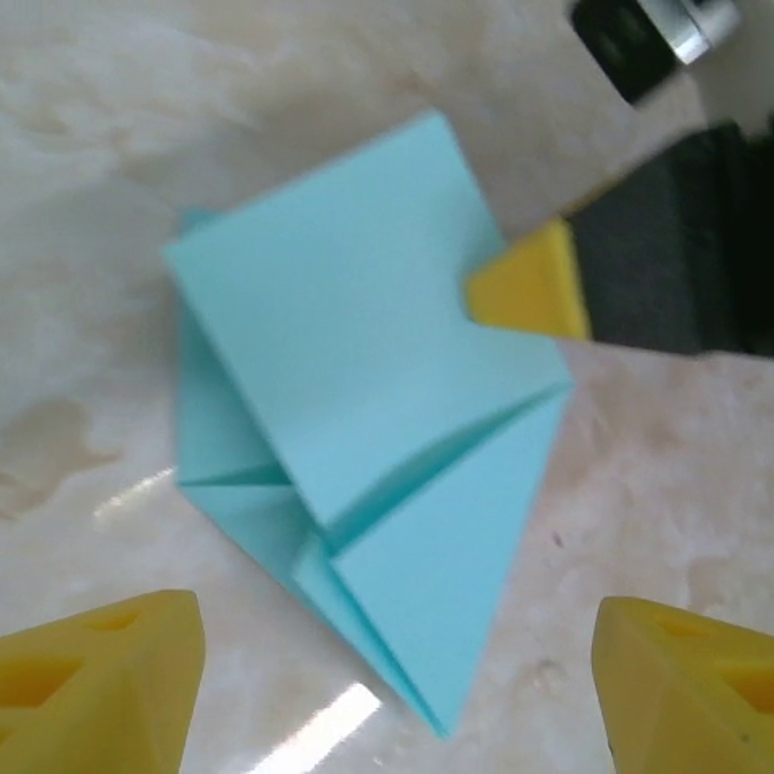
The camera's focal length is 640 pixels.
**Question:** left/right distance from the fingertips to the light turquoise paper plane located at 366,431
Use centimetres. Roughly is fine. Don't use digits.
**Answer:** One centimetre left

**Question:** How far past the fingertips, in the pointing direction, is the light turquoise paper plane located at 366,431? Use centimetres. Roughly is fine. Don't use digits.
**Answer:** Nine centimetres

